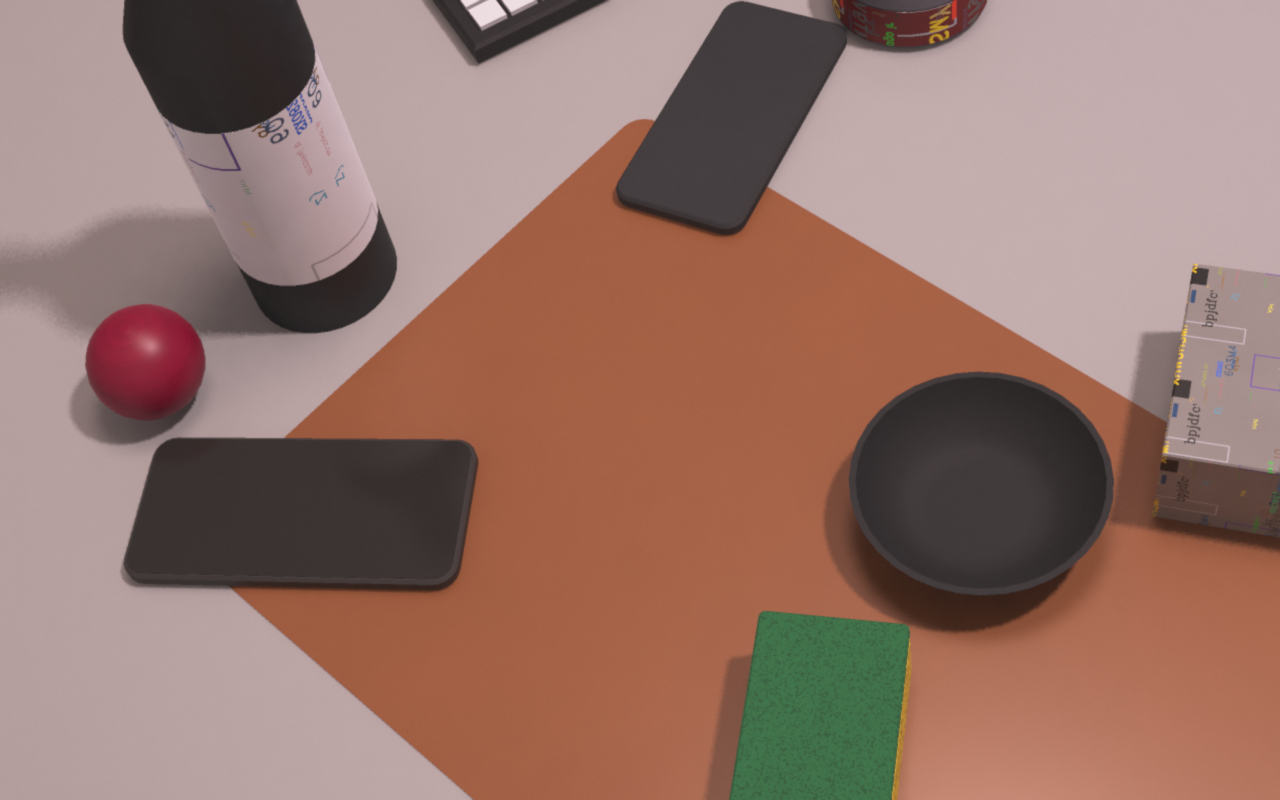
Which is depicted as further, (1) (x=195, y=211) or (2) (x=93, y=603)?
(1) (x=195, y=211)

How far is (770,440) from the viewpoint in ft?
2.86

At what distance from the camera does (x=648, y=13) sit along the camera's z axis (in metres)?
1.04

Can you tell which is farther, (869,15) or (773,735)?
(869,15)

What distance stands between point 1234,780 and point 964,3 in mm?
430

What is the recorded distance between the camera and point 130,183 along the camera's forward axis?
40.20 inches

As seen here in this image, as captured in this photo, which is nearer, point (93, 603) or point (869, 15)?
point (93, 603)

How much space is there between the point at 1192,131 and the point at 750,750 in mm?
409

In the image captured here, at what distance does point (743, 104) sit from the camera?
3.212 ft

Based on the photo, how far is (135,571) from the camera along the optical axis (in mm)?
869

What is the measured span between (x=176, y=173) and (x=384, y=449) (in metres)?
0.24

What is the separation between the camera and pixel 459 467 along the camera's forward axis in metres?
0.88

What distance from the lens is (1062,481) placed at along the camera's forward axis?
827 mm

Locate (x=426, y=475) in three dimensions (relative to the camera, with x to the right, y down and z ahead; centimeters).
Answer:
(-10.0, 3.5, 87.7)

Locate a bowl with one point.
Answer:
(981,483)

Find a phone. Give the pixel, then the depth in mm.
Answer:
[732,117], 975 mm

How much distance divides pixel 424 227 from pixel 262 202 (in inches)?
5.09

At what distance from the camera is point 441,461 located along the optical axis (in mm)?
880

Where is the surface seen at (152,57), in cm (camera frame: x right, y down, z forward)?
(-20.6, -14.5, 79.3)
